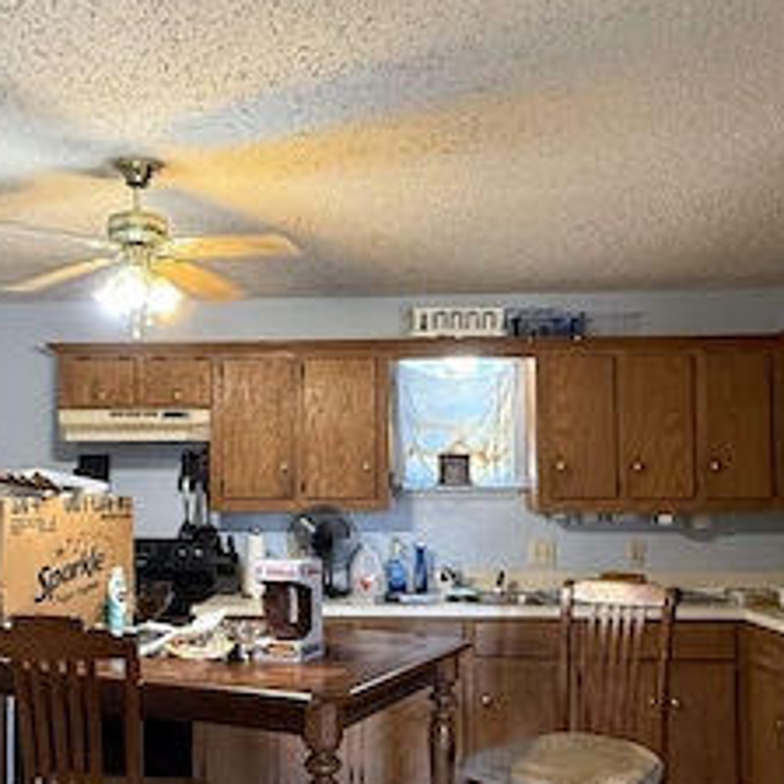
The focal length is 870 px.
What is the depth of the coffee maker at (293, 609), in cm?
251.6
